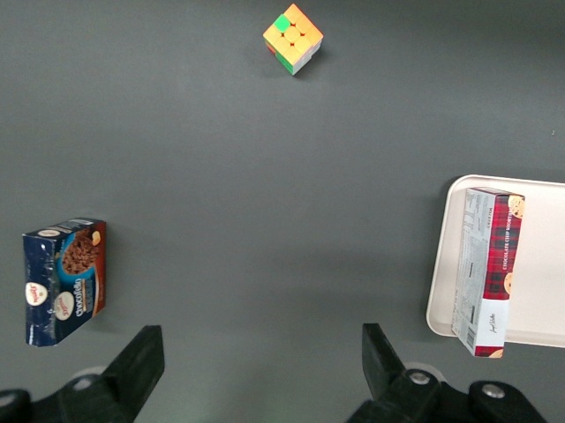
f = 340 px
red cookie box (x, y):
column 487, row 269
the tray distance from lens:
556 mm.
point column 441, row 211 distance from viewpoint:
539 mm.
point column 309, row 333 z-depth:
580 mm.
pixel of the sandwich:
No sandwich in view.
